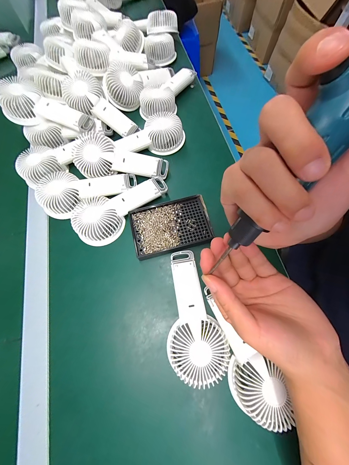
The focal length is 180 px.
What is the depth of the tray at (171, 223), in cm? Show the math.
Endpoints: (132, 236), (208, 216)
Actual span ≈ 14.1 cm
Apparent span = √((208 - 132)² + (236 - 216)²) = 79 px
Distance = focal length × actual span / apparent span = 180 × 14.1 / 79 = 32.1 cm
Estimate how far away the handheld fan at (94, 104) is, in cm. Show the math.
Endpoints: (71, 73), (126, 136)
Actual span ≈ 18.1 cm
Apparent span = √((126 - 71)² + (136 - 73)²) = 84 px
Distance = focal length × actual span / apparent span = 180 × 18.1 / 84 = 38.8 cm
